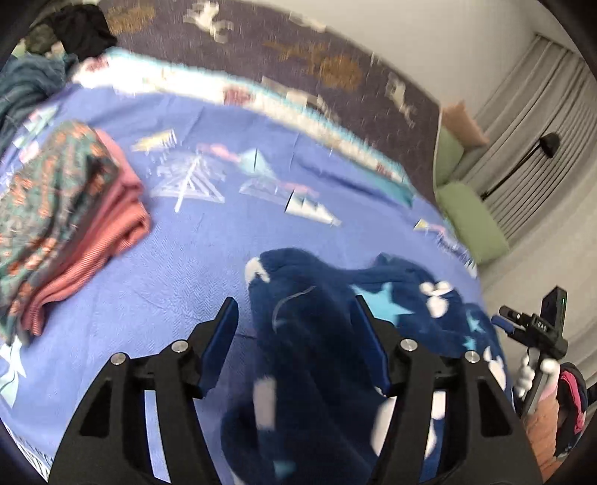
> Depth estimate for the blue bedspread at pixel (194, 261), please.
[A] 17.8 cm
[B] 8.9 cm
A
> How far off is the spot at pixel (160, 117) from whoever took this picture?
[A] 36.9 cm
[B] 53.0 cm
A
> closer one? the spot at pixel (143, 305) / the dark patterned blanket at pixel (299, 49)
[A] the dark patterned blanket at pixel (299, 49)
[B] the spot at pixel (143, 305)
B
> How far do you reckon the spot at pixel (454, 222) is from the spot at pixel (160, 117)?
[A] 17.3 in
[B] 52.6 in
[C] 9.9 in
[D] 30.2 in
B
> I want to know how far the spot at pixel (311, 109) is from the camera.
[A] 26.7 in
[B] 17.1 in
A
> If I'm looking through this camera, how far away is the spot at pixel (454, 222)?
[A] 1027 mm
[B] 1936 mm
A
